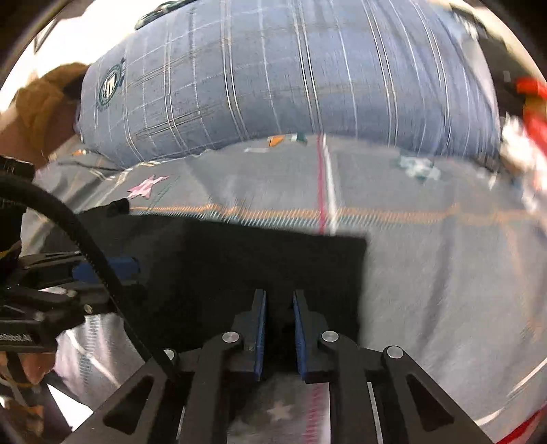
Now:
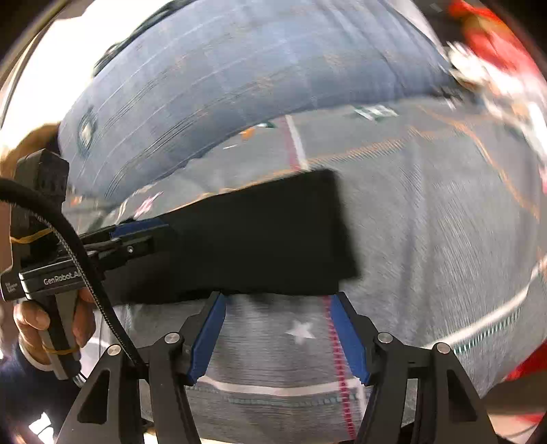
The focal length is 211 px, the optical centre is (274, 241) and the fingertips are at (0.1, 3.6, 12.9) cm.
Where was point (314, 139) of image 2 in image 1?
[350, 181]
